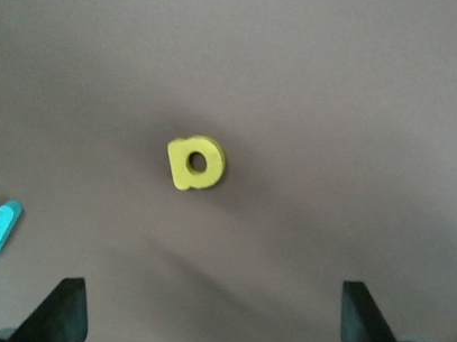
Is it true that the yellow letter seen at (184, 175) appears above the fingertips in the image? Yes.
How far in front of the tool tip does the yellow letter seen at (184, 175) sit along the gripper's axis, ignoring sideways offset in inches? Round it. About 2 inches along the axis.
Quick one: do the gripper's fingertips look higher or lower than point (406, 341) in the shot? In the shot, the gripper's fingertips appear higher than point (406, 341).
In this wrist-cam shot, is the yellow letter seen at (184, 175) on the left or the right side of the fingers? The answer is left.
